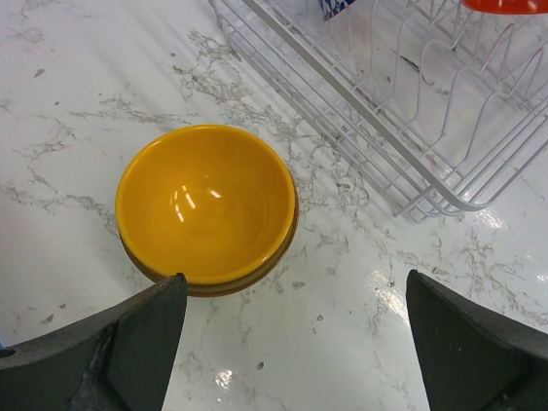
**Work out how far the desk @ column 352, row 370 is from the camera's viewpoint.
A) 13 in B) 23 in C) 78 in D) 42 in**
A) 13 in

**For my depth test, please say which of the yellow bowl and the worktop is the farther object.
A) the yellow bowl B) the worktop**
B) the worktop

**Estimate the yellow bowl's real width, not how big it looks in the image.
A) 4 in B) 10 in**
A) 4 in

